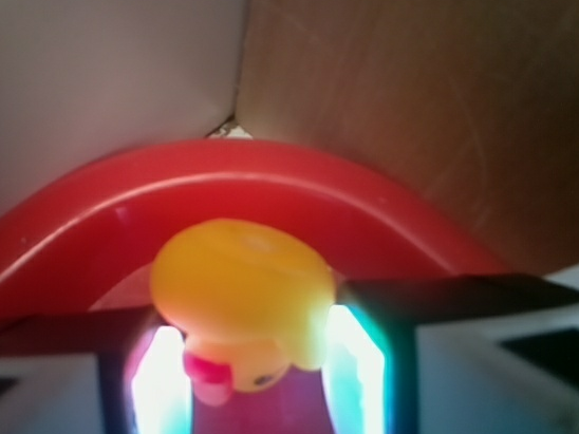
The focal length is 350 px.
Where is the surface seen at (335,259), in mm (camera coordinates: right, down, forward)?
(10, 9, 78)

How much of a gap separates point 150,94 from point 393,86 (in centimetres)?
4.4

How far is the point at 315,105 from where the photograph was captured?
2.88 inches

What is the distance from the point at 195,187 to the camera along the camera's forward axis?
0.07m

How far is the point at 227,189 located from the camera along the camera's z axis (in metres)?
0.07

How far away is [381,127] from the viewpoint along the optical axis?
67 mm

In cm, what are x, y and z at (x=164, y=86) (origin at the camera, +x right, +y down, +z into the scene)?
(-2.4, -2.5, 6.5)

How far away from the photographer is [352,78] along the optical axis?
0.06 m

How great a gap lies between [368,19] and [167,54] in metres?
0.04

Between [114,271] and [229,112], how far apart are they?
48 millimetres

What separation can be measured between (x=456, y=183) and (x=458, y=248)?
1.3 centimetres

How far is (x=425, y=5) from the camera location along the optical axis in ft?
0.16

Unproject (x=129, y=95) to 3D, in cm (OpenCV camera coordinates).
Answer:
(-2.9, -2.2, 6.0)

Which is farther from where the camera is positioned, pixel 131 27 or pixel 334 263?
pixel 334 263

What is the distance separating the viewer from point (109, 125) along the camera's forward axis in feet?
0.20

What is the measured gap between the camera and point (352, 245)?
0.07 meters

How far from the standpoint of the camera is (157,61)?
0.196 ft

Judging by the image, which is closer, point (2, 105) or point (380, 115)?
point (2, 105)

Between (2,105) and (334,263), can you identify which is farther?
(334,263)

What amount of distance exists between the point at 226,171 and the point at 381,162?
0.103 ft

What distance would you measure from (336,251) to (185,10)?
0.06 metres
